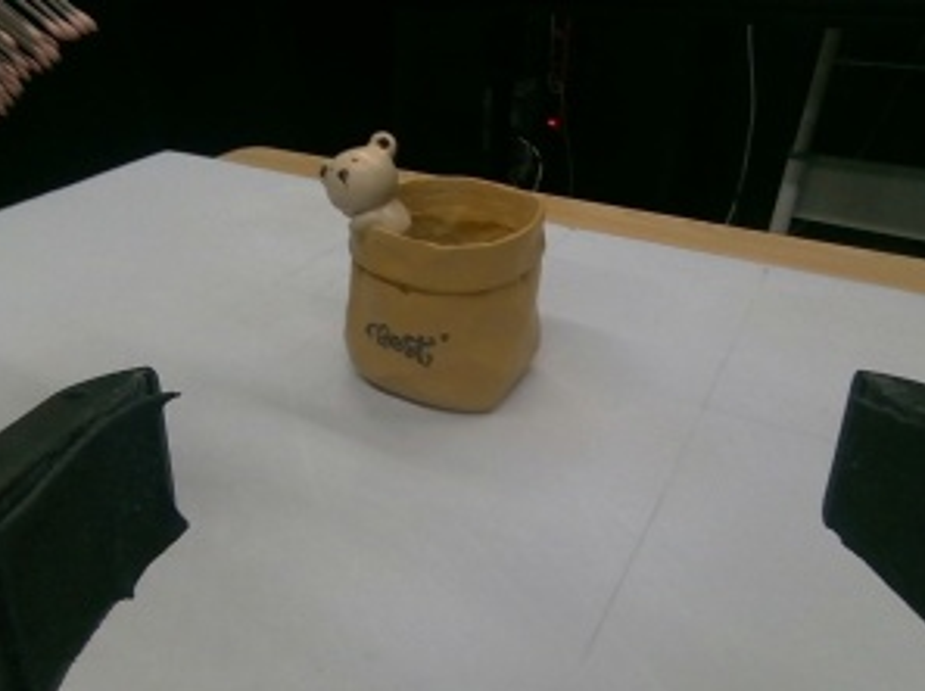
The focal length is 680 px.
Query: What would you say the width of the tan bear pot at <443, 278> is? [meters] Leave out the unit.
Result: 0.075
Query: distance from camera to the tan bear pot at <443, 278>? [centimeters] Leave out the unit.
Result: 24.5
